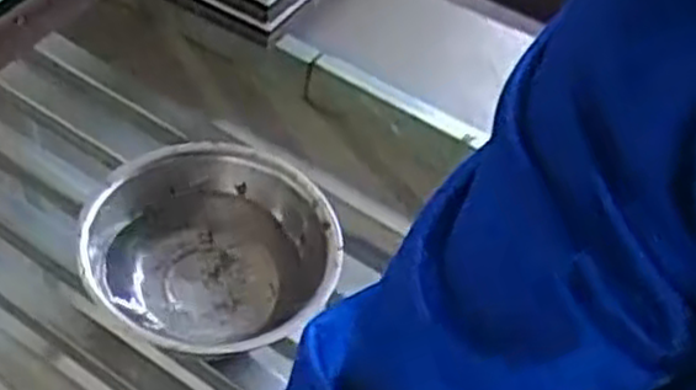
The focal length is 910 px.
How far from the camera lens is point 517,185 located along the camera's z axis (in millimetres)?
299

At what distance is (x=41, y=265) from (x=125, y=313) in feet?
0.39

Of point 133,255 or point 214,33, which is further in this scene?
point 214,33

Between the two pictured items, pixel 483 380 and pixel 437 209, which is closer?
pixel 483 380

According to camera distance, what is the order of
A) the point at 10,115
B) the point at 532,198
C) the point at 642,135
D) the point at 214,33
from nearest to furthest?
the point at 642,135, the point at 532,198, the point at 10,115, the point at 214,33

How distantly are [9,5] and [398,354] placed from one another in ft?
1.94

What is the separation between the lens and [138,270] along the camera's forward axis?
724 millimetres

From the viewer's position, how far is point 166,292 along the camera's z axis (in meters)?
0.72

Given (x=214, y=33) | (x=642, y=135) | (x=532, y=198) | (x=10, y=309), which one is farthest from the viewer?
(x=214, y=33)

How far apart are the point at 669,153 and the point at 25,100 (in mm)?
714

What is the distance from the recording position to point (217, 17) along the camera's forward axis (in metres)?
1.87

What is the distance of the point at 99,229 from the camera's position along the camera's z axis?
0.71m

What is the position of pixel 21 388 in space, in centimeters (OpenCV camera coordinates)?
(-25.2, 15.0, 67.6)

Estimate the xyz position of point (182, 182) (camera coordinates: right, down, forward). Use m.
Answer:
(-0.137, -0.011, 0.750)

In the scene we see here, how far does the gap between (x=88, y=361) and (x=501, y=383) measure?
0.51 meters

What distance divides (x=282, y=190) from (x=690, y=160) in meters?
0.51

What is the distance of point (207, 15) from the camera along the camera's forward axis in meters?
1.84

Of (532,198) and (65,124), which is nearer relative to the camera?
(532,198)

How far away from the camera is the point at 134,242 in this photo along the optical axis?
28.63 inches

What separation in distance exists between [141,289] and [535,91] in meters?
0.49

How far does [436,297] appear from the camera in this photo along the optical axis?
0.29m

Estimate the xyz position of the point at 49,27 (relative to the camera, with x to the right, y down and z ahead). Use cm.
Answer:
(-26.8, -15.2, 80.4)

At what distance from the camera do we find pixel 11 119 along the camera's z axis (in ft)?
2.73
